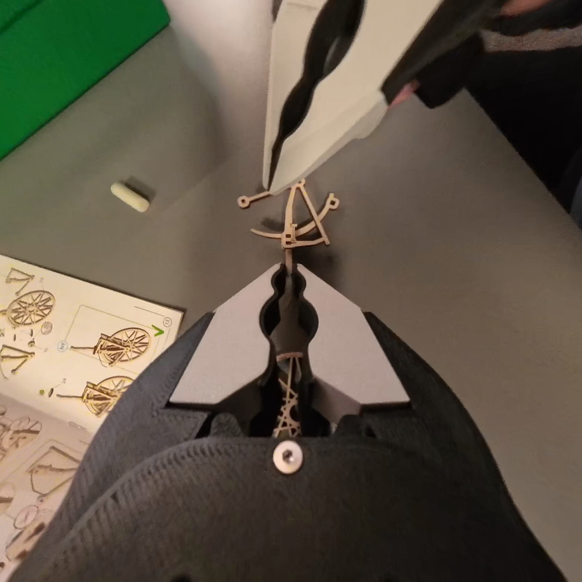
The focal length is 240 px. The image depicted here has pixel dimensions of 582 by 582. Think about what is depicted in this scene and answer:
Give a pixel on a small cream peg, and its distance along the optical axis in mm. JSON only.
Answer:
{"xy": [129, 196], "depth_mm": 172}

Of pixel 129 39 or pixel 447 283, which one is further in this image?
pixel 129 39

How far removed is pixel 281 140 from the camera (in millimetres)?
116

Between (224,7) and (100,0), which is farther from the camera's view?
(224,7)

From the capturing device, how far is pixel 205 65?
0.634 ft

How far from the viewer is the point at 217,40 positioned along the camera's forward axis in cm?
19.6

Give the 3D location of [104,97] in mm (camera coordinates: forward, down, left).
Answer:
(202, -160, 154)

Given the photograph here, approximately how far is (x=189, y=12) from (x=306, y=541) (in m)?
0.332

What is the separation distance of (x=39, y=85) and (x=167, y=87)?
0.091 meters

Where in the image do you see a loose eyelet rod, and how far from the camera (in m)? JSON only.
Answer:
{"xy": [253, 198], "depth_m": 0.164}

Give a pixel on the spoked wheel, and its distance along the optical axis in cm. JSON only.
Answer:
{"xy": [288, 406], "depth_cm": 14.0}

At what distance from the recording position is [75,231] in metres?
0.183

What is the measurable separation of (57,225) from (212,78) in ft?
0.538

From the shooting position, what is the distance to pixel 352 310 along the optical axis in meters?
0.096

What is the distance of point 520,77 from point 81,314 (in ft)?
1.482

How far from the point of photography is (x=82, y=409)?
15.7cm

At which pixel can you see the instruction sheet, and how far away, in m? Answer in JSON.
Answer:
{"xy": [94, 330], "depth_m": 0.166}

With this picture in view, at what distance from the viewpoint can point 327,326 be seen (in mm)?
90

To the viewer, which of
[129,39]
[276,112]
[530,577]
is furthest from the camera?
[129,39]

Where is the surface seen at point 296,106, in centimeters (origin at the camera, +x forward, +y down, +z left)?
(11.3, -8.5, -0.2)

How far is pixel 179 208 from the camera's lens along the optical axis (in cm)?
17.4

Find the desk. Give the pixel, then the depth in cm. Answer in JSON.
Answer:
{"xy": [441, 283], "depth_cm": 14.2}
